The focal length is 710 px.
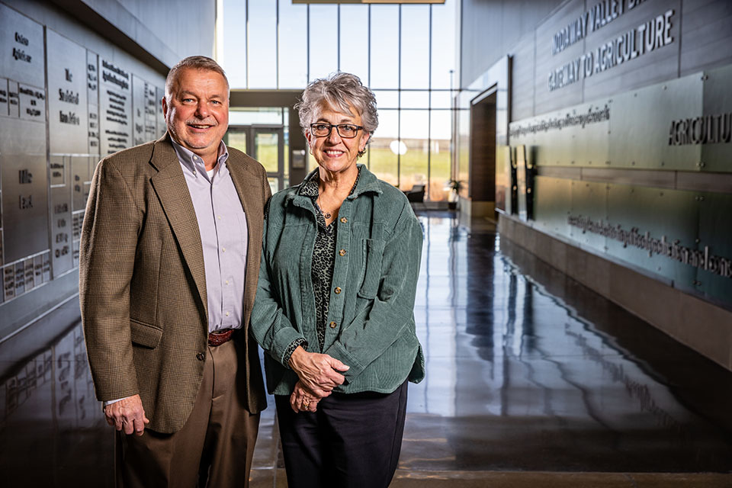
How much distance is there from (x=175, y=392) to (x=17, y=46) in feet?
18.8

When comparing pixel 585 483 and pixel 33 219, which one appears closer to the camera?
pixel 585 483

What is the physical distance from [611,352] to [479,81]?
14.4 meters

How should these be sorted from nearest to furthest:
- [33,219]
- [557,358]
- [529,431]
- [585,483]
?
1. [585,483]
2. [529,431]
3. [557,358]
4. [33,219]

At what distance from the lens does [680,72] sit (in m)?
6.30

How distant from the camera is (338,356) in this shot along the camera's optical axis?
79.0 inches

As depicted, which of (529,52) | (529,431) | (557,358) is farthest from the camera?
(529,52)

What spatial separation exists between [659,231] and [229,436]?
17.9ft

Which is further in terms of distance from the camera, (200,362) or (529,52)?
(529,52)

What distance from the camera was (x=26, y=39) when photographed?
6.83 metres

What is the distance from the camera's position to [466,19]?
72.3ft

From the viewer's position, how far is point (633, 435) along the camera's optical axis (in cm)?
383

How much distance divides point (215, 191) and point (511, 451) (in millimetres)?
2189

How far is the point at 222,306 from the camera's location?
2148 mm

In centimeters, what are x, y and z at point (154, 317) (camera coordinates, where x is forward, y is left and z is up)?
(208, 62, -22)

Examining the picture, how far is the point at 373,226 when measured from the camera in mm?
2070

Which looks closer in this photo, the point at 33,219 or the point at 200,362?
the point at 200,362

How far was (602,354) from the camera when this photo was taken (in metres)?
5.53

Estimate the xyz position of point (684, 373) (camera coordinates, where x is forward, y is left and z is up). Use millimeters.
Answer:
(5016, -2243, -911)

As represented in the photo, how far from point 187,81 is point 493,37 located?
15.8 meters

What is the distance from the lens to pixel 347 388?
2.05 m

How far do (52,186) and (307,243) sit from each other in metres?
6.45

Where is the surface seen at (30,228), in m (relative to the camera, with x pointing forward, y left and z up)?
(7.03, 3.32, 0.15)
